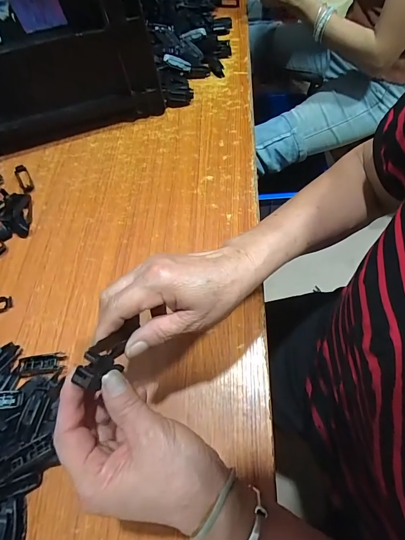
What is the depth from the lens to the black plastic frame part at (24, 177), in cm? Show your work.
Edge pixels: (18, 165), (30, 193)
Physical size across the view ≈ 4.6 cm
Size in pixels = √((30 - 18)² + (193 - 165)²) = 30 px
Focal length ≈ 330 px
Distance from the camera = focal length × physical size / size in pixels = 330 × 4.6 / 30 = 50.6 cm
